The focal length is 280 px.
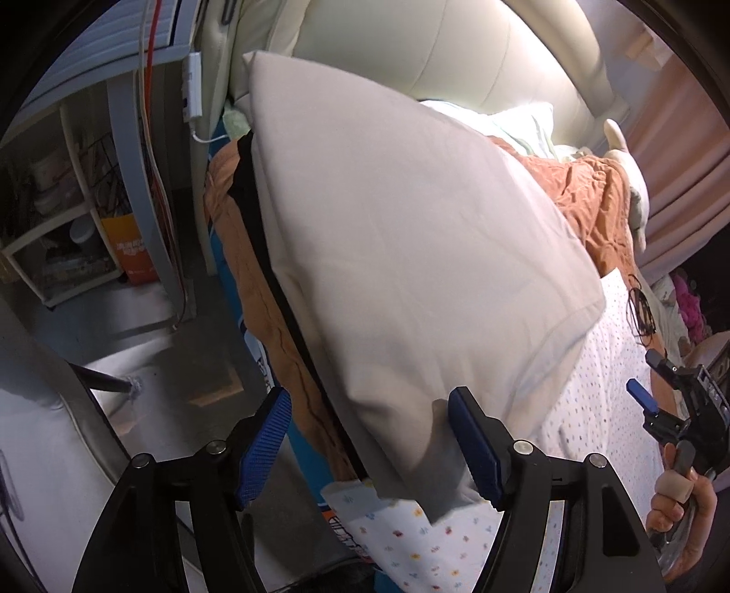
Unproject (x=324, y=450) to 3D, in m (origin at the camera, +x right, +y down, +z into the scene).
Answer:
(-0.031, 0.099, 0.189)

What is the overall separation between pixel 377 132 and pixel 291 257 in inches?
4.13

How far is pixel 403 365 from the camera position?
0.349 ft

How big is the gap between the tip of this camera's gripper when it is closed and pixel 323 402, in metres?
0.065

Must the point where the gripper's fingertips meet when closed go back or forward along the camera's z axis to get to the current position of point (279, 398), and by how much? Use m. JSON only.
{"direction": "back", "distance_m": 0.032}

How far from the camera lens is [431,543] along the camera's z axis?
0.519 ft

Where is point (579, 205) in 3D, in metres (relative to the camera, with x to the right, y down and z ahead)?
(0.571, -0.299, 0.545)

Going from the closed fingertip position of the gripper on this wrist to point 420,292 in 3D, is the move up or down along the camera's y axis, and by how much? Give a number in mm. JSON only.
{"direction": "up", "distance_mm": 46}

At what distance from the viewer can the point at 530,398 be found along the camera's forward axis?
0.138 m

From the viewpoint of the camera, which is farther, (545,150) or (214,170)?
(545,150)

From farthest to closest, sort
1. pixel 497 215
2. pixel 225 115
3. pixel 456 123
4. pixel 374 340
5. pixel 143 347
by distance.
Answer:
pixel 143 347 > pixel 225 115 > pixel 456 123 > pixel 497 215 > pixel 374 340

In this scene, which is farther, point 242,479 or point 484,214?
point 484,214

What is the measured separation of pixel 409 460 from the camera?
0.321 feet

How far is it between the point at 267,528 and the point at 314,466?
0.428m

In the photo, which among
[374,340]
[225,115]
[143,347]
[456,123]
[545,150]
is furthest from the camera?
[545,150]

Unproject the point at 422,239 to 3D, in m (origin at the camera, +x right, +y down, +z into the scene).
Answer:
(0.028, -0.039, 0.135)

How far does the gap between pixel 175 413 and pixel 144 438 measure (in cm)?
9.8

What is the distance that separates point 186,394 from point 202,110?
52.9 cm

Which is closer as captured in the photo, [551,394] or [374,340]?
[374,340]

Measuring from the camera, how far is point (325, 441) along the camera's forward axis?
0.608 ft

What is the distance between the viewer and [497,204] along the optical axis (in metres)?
0.187

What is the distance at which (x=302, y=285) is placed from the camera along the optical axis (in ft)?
0.355

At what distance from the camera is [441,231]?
145 millimetres

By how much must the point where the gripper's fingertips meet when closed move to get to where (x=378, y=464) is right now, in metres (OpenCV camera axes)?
(0.005, 0.029, -0.021)

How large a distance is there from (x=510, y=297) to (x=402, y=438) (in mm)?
107

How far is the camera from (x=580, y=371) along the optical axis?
27.1cm
